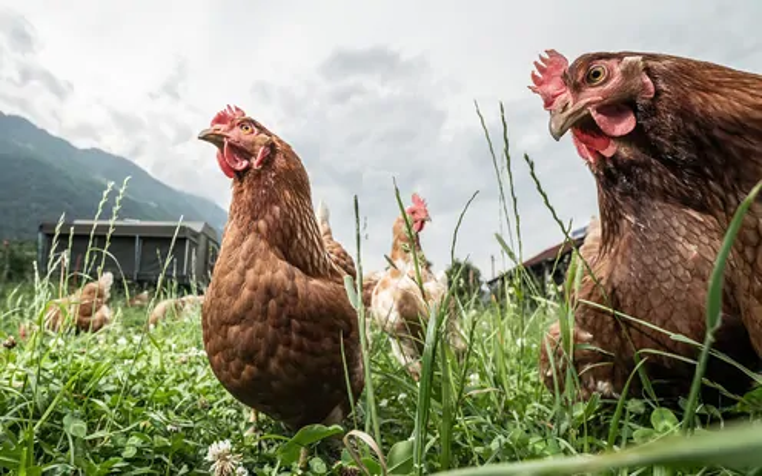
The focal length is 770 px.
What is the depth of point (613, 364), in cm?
74.6
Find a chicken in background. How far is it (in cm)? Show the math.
Pixel: (278, 287)
Edge pixels: (238, 109), (303, 426)
Span in the image = √((303 − 238)² + (426 − 109)²) = 324 px
Real span ≈ 34.0 cm
Depth = focal length × real span / span in the image = 770 × 34.0 / 324 = 80.8 cm
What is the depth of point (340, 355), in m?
0.802
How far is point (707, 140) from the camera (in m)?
0.605
